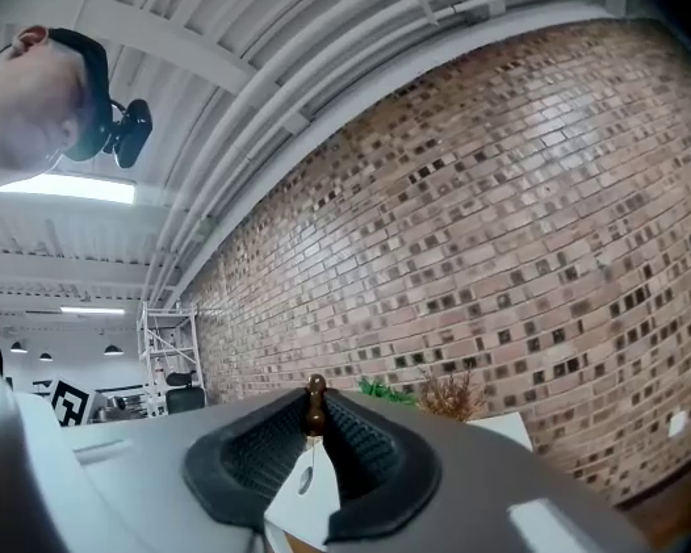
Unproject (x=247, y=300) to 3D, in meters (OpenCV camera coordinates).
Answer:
(-0.749, 0.176, 1.398)

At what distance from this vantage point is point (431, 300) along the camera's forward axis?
0.756m

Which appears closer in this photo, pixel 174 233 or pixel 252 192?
pixel 252 192

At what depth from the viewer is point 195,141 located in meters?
1.231

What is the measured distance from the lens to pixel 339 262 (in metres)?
0.999

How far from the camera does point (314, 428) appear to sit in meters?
0.087

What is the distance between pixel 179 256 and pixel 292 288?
1847 millimetres

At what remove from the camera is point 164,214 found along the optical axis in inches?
64.29

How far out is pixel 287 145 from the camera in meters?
1.342

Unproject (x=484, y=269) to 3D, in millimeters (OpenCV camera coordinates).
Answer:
(508, -30, 669)

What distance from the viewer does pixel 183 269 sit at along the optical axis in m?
2.571

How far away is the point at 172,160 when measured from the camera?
1.269 m

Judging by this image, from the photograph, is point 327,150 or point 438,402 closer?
point 438,402

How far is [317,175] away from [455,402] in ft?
4.201

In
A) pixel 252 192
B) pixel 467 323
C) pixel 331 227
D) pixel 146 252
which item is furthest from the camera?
pixel 146 252

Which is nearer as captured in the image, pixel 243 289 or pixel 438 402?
pixel 438 402

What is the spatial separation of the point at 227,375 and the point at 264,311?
86.4 centimetres

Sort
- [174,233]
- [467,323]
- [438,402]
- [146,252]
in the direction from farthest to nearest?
[146,252] → [174,233] → [467,323] → [438,402]

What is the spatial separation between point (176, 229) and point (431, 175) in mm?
2349

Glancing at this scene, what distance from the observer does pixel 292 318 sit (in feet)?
3.706

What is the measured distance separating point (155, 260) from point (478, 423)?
124.21 inches

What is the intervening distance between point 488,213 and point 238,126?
5.912 feet

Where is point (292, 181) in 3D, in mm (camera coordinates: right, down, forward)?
(-349, -653, 1266)
